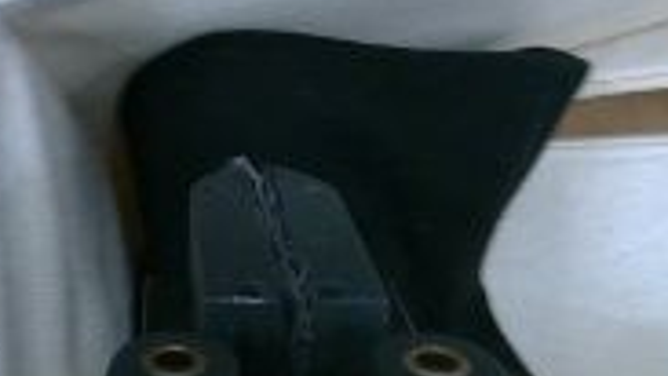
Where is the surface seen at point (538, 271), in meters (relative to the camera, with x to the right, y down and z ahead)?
(0.045, 0.019, 0.194)

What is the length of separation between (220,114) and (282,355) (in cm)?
6.6

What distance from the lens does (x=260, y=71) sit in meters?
0.137

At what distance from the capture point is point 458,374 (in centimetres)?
7.4

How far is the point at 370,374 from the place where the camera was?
0.074 m

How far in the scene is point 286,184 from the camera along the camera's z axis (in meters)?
0.116

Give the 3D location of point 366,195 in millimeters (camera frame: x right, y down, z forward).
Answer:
(5, 1, 152)

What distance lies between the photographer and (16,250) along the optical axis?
0.353 ft

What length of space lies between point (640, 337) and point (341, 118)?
9.3 cm

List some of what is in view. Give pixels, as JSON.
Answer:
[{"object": "black cloth", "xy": [366, 111]}]

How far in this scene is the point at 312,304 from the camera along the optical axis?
0.079m

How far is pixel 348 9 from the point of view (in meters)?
0.139

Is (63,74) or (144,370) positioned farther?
(63,74)

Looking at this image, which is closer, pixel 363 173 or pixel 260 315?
pixel 260 315

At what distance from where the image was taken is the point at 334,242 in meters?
0.092

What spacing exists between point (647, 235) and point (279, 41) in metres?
0.106

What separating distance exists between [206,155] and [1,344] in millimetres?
53
